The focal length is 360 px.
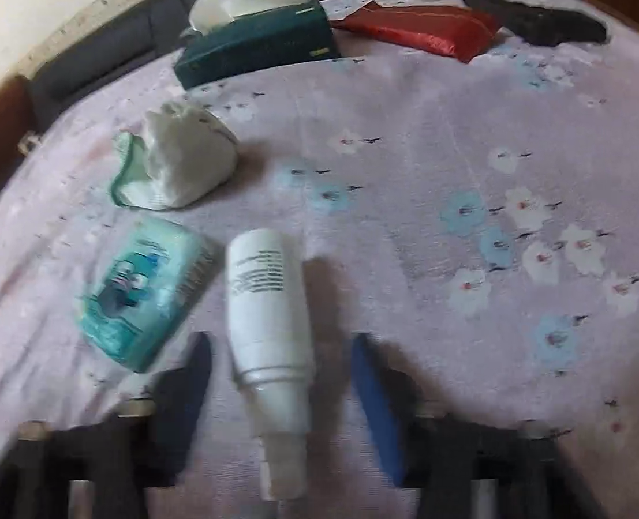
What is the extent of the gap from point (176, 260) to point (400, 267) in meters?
0.101

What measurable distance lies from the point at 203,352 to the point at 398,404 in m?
0.064

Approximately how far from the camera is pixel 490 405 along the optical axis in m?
0.103

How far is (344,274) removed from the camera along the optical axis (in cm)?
15.0

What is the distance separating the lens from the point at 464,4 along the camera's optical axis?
312 millimetres

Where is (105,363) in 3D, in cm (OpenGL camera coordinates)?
(-10.7, -5.4, -15.0)

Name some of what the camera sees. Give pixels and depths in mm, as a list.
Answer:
- remote (538,18): 226 mm
- tissue box (255,38): 252 mm
- wipes pack (139,294): 149 mm
- crumpled diaper (180,159): 177 mm
- bottle (269,329): 112 mm
- tablecloth (489,150): 171 mm

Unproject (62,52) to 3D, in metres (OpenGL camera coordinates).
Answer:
(-1.247, 1.038, -1.180)

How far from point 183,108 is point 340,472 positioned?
0.191m

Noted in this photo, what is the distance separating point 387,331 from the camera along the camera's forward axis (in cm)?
13.0

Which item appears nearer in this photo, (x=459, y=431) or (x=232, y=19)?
(x=459, y=431)

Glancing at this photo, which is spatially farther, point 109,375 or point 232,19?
point 232,19

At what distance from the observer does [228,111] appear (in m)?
0.259

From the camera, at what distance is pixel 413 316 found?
130mm

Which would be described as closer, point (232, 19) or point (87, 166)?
point (232, 19)

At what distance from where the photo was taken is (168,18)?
40.88 inches

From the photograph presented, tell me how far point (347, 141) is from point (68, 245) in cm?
22.0

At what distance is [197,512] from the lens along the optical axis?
0.100 m
